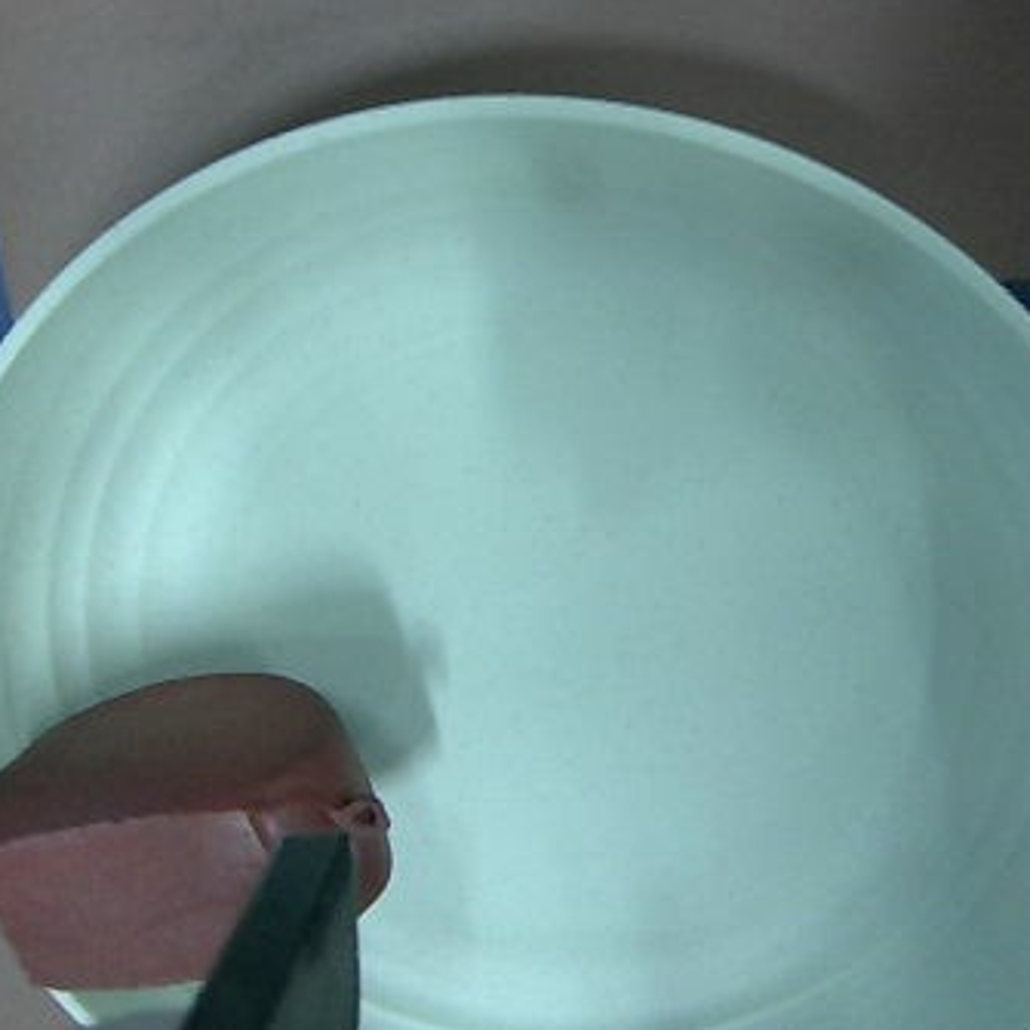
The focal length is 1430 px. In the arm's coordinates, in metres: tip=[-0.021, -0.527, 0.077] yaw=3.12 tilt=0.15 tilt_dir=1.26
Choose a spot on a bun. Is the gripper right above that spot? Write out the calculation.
Bun: at (155, 868)
Spot straight below the gripper: (735, 580)
Offset right in the image ≈ -0.088 m
Offset up in the image ≈ -0.029 m
Image right, in the arm's axes = (cos(yaw), sin(yaw)) = (cos(3.12), sin(3.12)) = (-1.000, 0.022)
Image up, in the arm's axes = (-sin(yaw), cos(yaw)) = (-0.022, -1.000)
Move = offset right × image right + offset up × image up = -0.088 × (-1.000, 0.022) + (-0.029) × (-0.022, -1.000) = (0.089, 0.027) m
Target = tip + move = (-0.021, -0.527) + (0.089, 0.027) = (0.068, -0.500) m
Length of the move = √(0.089² + 0.027²) = 0.093 m
Lined up (within 0.02 m)? 0.093 ≥ 0.02, so no
